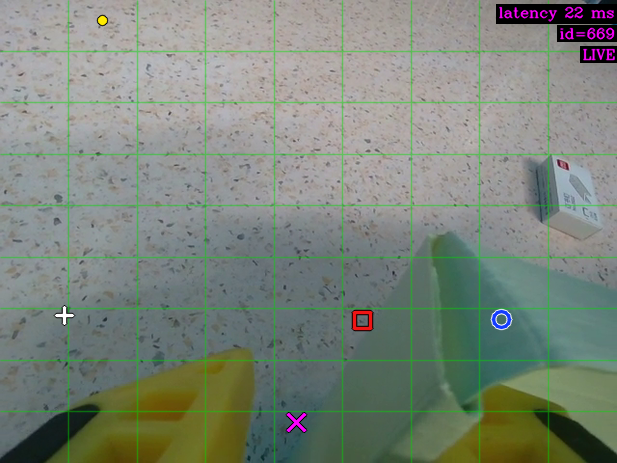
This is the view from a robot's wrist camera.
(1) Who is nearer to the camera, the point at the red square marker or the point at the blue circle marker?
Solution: point at the blue circle marker
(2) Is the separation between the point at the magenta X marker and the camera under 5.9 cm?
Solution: no
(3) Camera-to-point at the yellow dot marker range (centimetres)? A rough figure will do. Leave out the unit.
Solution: 23
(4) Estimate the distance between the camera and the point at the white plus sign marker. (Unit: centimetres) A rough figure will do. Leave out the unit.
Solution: 14
